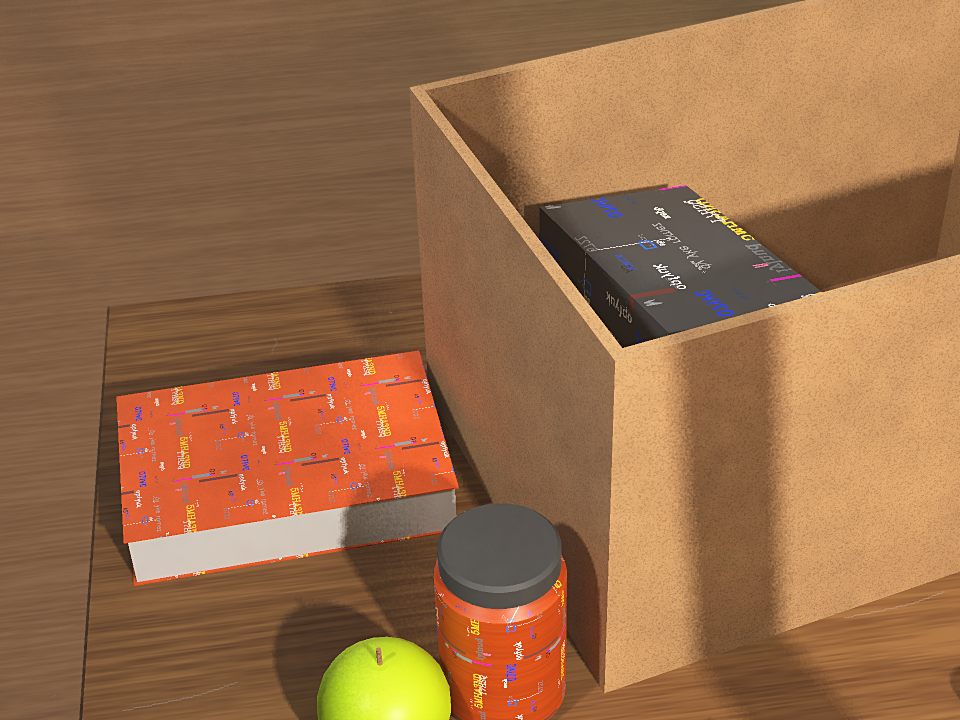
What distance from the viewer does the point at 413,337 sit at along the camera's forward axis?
3.464 feet

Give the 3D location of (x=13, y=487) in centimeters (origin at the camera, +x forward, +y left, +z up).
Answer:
(185.6, 54.3, -14.9)

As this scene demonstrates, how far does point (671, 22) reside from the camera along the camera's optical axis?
271.4 centimetres

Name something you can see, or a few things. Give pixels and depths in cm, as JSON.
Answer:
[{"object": "book", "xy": [281, 467], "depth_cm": 91.0}]

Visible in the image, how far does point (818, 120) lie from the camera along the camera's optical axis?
38.95 inches

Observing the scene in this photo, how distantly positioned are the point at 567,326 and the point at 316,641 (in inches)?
9.59

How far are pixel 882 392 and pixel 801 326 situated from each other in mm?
75

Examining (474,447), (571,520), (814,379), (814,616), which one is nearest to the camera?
(814,379)

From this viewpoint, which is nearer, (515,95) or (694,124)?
(515,95)

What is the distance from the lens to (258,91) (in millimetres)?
2568

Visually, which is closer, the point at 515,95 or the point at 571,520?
the point at 571,520

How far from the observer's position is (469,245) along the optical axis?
0.841 meters

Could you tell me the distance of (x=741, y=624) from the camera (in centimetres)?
83.0

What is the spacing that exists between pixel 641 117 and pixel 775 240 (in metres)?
0.154

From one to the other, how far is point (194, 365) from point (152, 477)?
0.147 metres

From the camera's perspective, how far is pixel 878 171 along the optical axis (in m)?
1.035

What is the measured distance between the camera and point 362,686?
75.4 cm

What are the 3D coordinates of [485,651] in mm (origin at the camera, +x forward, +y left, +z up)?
(756, -3, -138)
